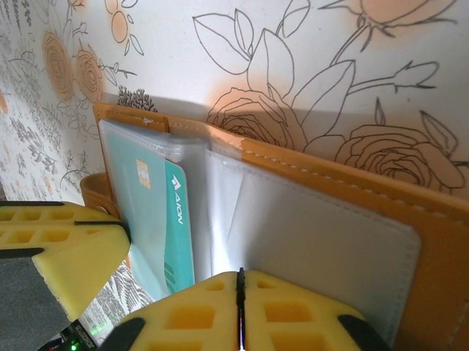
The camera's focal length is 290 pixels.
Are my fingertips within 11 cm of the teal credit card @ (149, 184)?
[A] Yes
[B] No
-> A
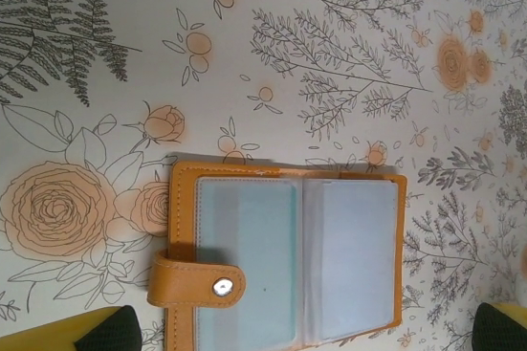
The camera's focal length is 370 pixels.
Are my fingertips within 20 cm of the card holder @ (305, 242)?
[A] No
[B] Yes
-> B
